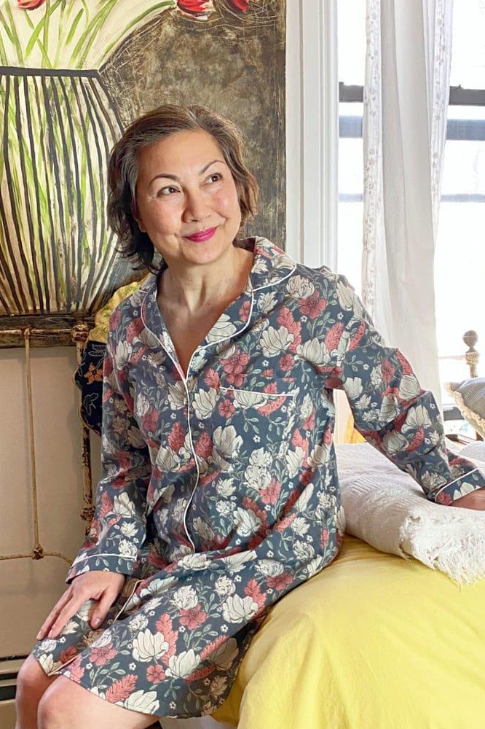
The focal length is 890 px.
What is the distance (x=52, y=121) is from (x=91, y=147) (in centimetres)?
11

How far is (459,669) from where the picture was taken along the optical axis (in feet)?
4.09

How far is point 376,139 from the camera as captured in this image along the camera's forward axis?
8.69 ft

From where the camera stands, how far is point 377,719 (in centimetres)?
119

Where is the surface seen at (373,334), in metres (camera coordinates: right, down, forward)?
(0.23, -0.05, 1.53)

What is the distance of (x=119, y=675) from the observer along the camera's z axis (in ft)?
4.28

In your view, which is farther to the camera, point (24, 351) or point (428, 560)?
point (24, 351)

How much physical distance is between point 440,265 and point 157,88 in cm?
112

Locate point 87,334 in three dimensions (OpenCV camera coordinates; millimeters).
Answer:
(-390, -74, 2229)

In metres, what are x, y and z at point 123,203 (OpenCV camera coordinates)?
(-0.22, -0.30, 1.64)

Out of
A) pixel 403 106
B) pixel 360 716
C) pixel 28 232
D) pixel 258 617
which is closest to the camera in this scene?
pixel 360 716

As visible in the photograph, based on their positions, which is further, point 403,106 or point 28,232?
point 403,106

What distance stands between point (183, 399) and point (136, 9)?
3.90ft

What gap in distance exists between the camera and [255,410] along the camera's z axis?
4.83 ft

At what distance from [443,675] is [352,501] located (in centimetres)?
44

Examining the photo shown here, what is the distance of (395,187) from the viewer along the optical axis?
263 cm

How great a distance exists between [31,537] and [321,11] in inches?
63.4

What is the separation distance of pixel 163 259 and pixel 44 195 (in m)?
0.60

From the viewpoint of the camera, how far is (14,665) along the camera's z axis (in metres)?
2.23

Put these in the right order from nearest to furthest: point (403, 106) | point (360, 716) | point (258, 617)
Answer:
point (360, 716) < point (258, 617) < point (403, 106)

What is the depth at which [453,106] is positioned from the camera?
9.39ft

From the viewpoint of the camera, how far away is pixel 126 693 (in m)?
1.30
